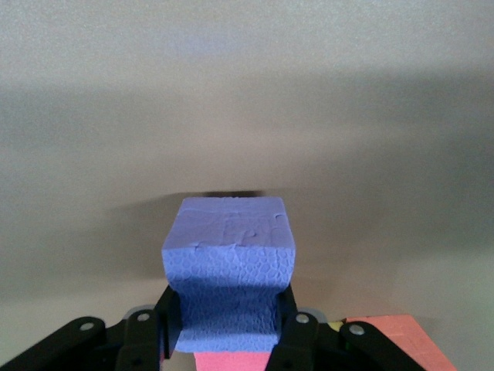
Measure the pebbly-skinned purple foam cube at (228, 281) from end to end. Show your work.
Real size ≈ 7.8 cm
Edge pixels: (228, 198), (229, 351)
Apparent size = √((229 − 228)² + (351 − 198)²) = 153 px
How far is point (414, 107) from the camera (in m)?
0.189
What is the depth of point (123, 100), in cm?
16.9
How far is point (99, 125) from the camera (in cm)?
17.3
